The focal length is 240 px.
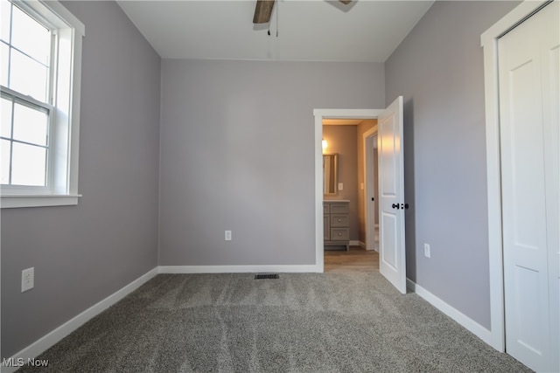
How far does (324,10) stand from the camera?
2164 mm

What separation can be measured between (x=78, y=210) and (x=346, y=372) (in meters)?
1.95

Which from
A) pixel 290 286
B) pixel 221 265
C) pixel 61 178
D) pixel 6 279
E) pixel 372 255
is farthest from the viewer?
pixel 372 255

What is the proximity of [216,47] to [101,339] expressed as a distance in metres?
2.81

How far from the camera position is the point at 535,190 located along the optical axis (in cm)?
128

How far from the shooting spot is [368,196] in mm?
4363

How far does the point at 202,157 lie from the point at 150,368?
209cm

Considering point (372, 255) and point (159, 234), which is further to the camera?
point (372, 255)

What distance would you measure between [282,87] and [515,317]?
2.83 meters

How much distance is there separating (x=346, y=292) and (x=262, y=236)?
3.63ft

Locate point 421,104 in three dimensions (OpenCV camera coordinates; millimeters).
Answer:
(1304, -759, 2256)

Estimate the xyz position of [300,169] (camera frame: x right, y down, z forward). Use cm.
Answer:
(25, -21, 295)

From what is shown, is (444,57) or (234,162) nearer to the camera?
(444,57)

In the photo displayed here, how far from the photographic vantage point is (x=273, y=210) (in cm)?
293

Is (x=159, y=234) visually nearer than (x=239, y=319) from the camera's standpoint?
No

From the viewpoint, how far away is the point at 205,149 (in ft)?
9.55

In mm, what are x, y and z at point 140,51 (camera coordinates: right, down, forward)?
(-1409, -1361, 2469)

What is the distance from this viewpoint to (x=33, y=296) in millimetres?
1368

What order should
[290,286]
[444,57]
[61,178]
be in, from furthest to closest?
[290,286], [444,57], [61,178]

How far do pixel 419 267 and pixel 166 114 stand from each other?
10.4 ft

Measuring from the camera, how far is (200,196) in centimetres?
290

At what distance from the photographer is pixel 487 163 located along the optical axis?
153cm

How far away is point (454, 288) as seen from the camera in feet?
6.03
